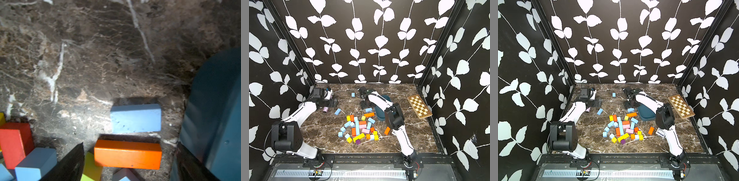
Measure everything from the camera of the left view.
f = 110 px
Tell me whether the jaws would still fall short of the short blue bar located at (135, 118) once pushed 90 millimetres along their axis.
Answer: No
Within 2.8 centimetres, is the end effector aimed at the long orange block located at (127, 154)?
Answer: No
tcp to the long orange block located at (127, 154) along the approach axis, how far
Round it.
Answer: I'd say 3 centimetres.
